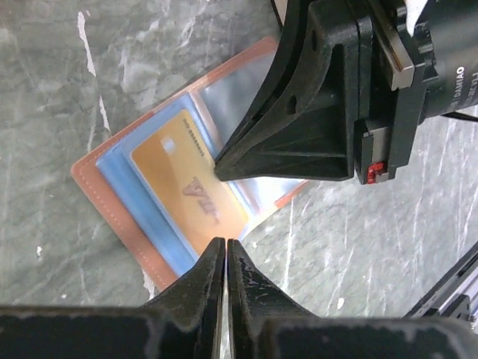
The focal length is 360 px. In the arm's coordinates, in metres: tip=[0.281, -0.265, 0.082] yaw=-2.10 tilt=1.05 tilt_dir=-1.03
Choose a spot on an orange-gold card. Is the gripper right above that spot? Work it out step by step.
Orange-gold card: pixel (174, 161)
Going straight down, the gripper lands at: (161, 235)
Error right in the image ≈ 0.006 m
Error up in the image ≈ 0.042 m
Image right, in the arm's axes = (cos(yaw), sin(yaw)) = (cos(-2.10), sin(-2.10)) = (-0.505, -0.863)
Image up, in the arm's axes = (-sin(yaw), cos(yaw)) = (0.863, -0.505)
Move = error right · image right + error up · image up = 0.006 · (-0.505, -0.863) + 0.042 · (0.863, -0.505) = (0.033, -0.026) m
New position = tip + move = (0.281, -0.265) + (0.033, -0.026) = (0.314, -0.291) m
Distance to move = √(0.033² + (-0.026)²) = 0.042 m
Lined up (within 0.02 m)? 0.042 ≥ 0.02, so no
